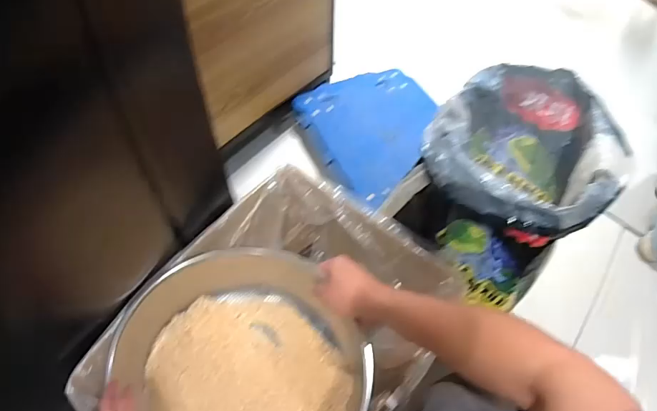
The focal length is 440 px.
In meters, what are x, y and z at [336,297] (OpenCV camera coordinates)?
(0.009, 0.114, 0.539)

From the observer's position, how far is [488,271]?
0.574 m

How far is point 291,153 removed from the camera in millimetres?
1233

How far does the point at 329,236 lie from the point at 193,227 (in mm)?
227

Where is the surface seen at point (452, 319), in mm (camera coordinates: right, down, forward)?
(116, 110, 396)

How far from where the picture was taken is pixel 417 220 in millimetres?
692

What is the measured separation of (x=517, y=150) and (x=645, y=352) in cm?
68.7

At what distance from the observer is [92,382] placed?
1.775ft

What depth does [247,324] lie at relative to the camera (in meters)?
0.660

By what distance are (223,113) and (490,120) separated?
2.187ft

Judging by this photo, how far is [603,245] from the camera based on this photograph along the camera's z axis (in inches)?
40.32

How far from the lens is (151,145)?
0.503 metres

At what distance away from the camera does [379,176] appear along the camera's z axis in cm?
106.7

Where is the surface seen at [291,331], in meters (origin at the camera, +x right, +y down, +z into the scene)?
(-0.059, 0.188, 0.644)

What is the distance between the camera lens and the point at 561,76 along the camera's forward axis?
1.820 ft
